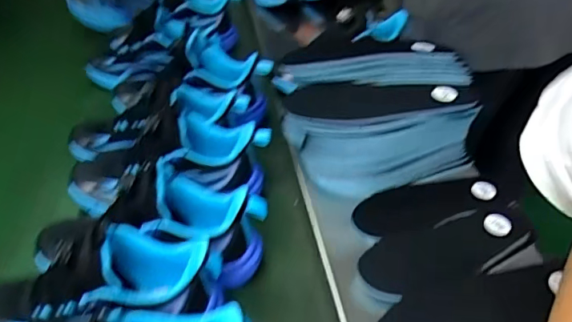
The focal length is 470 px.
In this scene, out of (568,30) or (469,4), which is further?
(568,30)

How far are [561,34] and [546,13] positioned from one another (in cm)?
9.3

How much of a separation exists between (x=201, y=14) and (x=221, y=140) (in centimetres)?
41.5

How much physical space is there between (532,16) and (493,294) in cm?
70.8

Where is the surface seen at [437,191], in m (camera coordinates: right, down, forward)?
(0.191, 0.039, 0.590)

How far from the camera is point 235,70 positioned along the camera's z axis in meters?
0.709

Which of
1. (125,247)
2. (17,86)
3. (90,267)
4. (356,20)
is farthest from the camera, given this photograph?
(17,86)

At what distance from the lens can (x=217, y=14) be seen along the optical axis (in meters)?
0.905

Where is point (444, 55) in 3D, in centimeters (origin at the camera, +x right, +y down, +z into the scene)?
(20.2, -13.4, 60.2)

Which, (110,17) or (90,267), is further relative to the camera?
(110,17)

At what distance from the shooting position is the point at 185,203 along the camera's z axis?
485 millimetres

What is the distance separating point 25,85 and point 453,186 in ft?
2.790

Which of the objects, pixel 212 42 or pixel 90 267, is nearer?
pixel 90 267

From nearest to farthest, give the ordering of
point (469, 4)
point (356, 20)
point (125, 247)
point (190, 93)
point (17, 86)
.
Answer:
point (125, 247) < point (190, 93) < point (356, 20) < point (469, 4) < point (17, 86)

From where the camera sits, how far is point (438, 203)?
1.883ft

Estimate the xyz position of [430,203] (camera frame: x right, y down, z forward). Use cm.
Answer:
(17.6, 5.1, 57.2)

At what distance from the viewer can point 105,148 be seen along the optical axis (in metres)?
0.632

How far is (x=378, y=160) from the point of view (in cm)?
55.6

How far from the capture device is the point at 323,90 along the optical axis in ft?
1.901

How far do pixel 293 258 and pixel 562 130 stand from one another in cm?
34.7

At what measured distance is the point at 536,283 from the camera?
1.358 feet

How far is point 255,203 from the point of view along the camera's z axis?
1.539ft

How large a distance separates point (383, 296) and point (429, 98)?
0.260m
